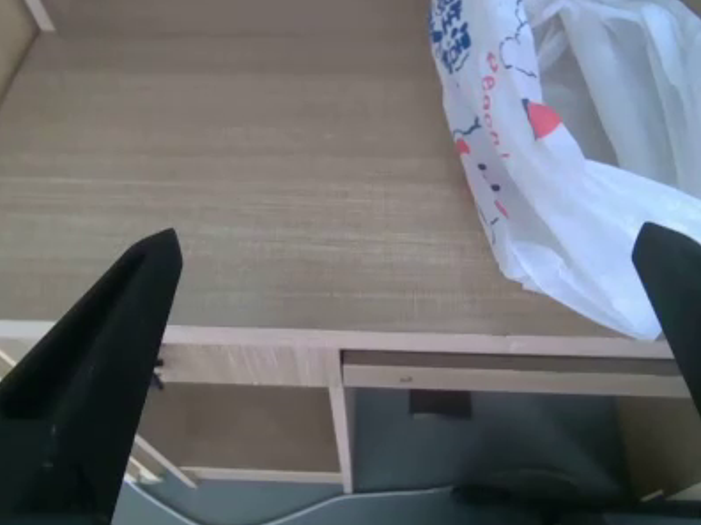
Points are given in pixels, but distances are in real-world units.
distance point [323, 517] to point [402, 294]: 0.679 m
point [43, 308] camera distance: 0.398 m
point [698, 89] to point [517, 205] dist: 0.151 m
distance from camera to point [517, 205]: 0.393 m
